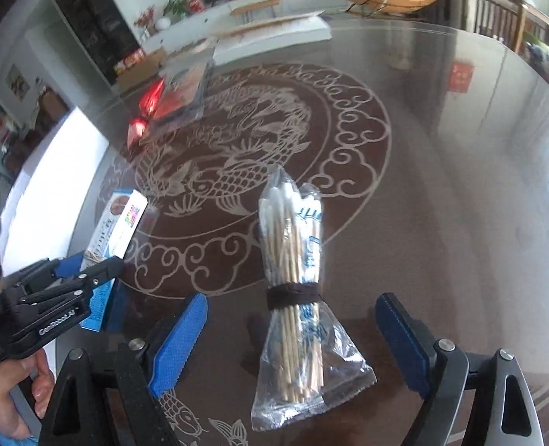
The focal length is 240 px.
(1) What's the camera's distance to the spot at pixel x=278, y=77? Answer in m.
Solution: 0.272 m
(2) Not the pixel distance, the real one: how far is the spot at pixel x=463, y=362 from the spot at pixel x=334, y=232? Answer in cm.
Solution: 11.6 cm
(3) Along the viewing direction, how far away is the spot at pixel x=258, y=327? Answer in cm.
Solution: 14.1 cm
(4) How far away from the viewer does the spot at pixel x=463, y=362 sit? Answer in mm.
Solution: 50 mm
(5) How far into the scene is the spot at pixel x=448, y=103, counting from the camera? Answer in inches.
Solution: 7.3 in
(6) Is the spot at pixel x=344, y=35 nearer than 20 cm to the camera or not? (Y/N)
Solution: N
